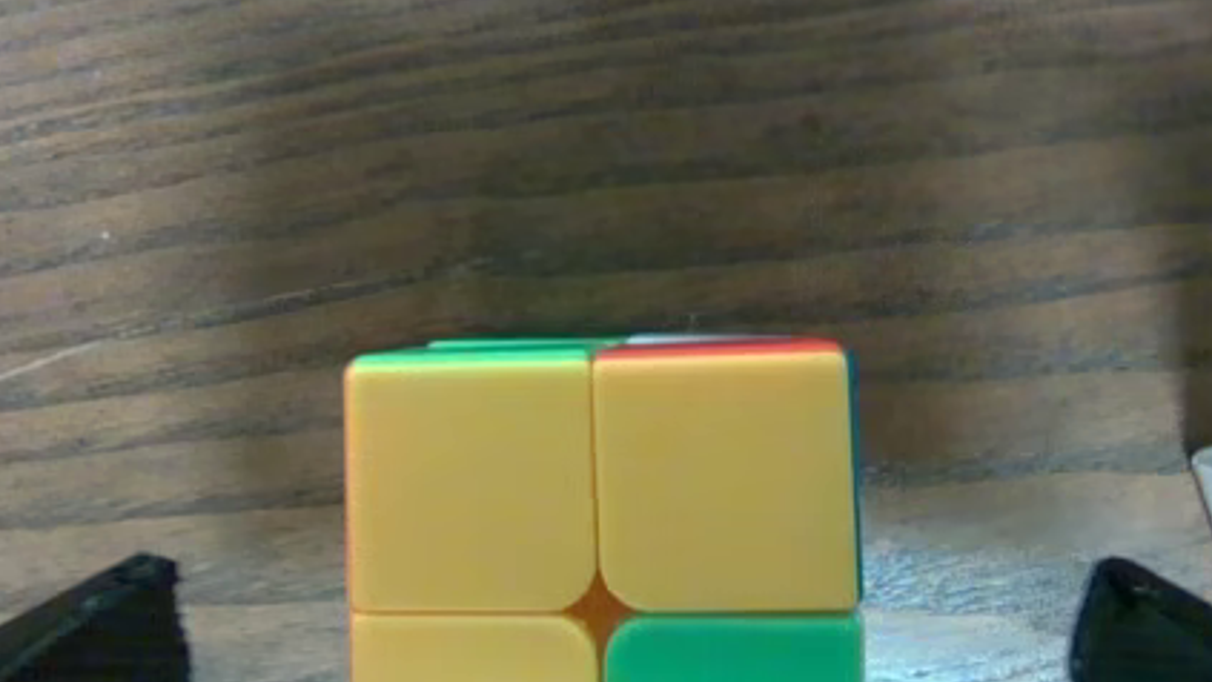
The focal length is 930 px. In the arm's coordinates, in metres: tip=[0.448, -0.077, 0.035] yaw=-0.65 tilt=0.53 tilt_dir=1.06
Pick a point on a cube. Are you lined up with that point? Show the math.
Cube: pixel (606, 583)
Going straight down, the gripper lands at: (604, 612)
Error right in the image ≈ 0.001 m
Error up in the image ≈ 0.006 m
Image right, in the arm's axes = (cos(yaw), sin(yaw)) = (cos(-0.65), sin(-0.65)) = (0.796, -0.605)
Image up, in the arm's axes = (-sin(yaw), cos(yaw)) = (0.605, 0.796)
Move = error right · image right + error up · image up = 0.001 · (0.796, -0.605) + 0.006 · (0.605, 0.796) = (0.004, 0.004) m
Target = tip + move = (0.448, -0.077) + (0.004, 0.004) = (0.452, -0.073) m
Length of the move = √(0.004² + 0.004²) = 0.006 m
Lined up (within 0.02 m)? 0.006 < 0.02, so yes
